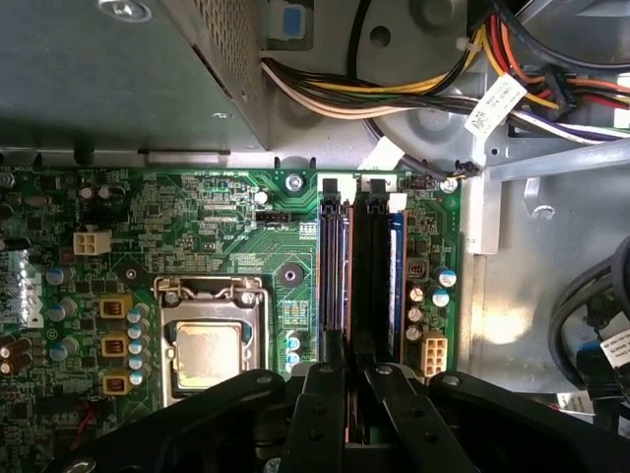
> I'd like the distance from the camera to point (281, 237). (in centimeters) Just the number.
18.3
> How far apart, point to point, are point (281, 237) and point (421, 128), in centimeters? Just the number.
8.8
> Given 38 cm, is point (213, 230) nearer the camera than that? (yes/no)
yes
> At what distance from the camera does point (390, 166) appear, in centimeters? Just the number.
18.3
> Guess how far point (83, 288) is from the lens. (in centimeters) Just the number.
18.2
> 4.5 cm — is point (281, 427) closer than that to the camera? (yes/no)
no
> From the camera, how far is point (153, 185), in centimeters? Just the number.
17.9
